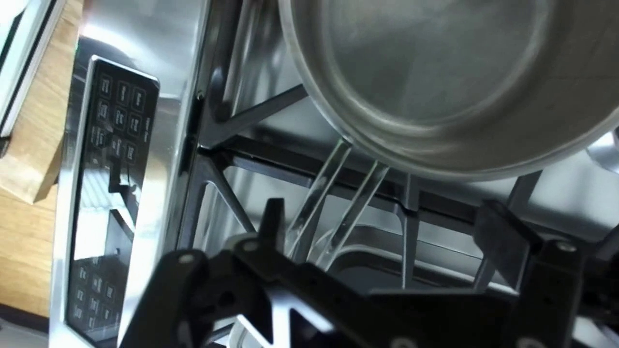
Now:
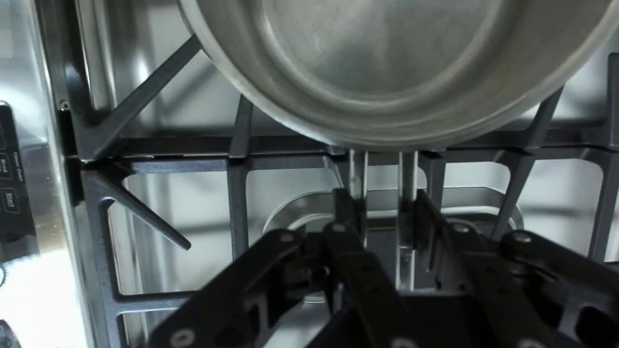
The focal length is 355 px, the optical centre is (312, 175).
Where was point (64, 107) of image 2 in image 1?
[199, 96]
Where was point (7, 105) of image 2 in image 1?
[157, 81]
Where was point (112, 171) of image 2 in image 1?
[217, 159]
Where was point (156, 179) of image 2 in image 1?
[245, 172]
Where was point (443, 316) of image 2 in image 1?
on the gripper
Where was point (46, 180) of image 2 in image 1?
[166, 148]
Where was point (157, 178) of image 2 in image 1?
[246, 172]
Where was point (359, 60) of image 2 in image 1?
[459, 148]
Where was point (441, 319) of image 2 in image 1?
on the gripper
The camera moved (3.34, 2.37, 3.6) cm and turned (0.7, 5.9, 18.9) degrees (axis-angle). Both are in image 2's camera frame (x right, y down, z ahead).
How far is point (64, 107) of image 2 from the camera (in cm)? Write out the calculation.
Match in image 1: (199, 96)
Lens distortion: small
With the camera's turn undone = (199, 96) rotated by (-0.7, -5.9, -18.9) degrees = (138, 146)
Shift in x = 138 - 64 = 74 px
Pixels from centre = 138 - 312 = -174 px
Depth = (focal length * move right - pixels from centre * move ahead) / shift = (355 * 3.34 - (-174) * 3.6) / 74 = (1185.7 - (-626.4)) / 74 = 1812.1 / 74 = 24.5 cm
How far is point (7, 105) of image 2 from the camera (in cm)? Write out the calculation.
Match in image 1: (157, 81)
Lens distortion: small
With the camera's turn undone = (157, 81) rotated by (-0.7, -5.9, -18.9) degrees = (89, 145)
Shift in x = 89 - 7 = 82 px
Pixels from centre = 89 - 312 = -223 px
Depth = (focal length * move right - pixels from centre * move ahead) / shift = (355 * 3.34 - (-223) * 3.6) / 82 = (1185.7 - (-802.8)) / 82 = 1988.5 / 82 = 24.2 cm
